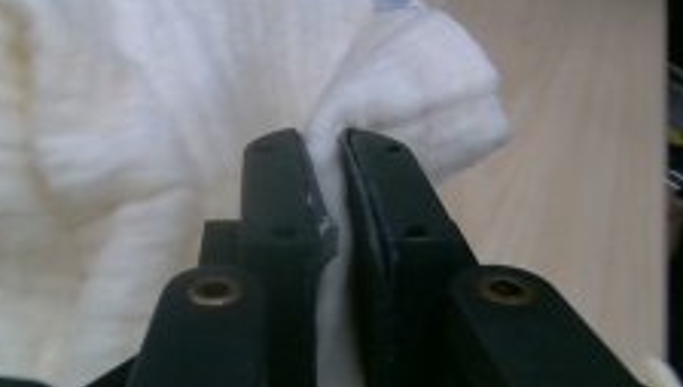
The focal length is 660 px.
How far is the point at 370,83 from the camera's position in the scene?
0.441 ft

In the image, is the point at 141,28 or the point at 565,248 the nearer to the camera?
the point at 141,28

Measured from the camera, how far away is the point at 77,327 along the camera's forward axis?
0.115m

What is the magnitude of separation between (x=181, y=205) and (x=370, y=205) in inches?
2.14

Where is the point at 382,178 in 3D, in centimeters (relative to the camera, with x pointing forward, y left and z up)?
(9.3, -0.5, 0.2)

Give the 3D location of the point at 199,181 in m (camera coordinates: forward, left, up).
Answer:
(0.137, 0.030, 0.003)

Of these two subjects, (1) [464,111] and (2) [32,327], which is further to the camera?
(1) [464,111]

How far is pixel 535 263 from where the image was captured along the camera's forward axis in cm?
22.4

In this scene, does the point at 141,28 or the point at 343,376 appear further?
the point at 141,28

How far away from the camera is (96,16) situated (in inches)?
6.06

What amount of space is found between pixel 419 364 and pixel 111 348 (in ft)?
0.183

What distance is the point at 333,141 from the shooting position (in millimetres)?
120

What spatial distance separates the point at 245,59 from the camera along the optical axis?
0.520ft

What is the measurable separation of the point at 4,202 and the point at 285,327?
0.250 ft

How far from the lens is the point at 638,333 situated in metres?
0.228

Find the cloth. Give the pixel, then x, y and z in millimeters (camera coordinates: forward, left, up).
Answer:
[117,83], at (142, 50, 24)

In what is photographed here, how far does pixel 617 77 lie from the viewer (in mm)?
307

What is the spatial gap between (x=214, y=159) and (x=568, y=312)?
0.291ft
